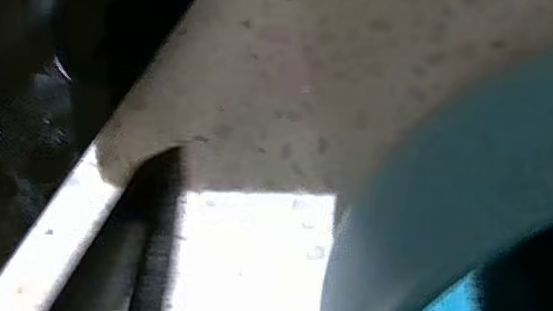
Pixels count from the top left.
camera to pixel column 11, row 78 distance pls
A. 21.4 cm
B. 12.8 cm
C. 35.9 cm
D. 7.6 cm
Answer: B.
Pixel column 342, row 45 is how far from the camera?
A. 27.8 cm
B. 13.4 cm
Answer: B.
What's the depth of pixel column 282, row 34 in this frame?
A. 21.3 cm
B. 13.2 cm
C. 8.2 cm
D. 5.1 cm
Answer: B.
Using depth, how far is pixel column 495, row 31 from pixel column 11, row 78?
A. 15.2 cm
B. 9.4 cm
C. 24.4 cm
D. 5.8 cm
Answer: B.
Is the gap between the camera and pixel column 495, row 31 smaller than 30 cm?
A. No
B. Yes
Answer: B.
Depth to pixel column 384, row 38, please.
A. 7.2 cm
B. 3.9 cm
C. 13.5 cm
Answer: C.
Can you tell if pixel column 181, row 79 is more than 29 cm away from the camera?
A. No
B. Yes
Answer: A.
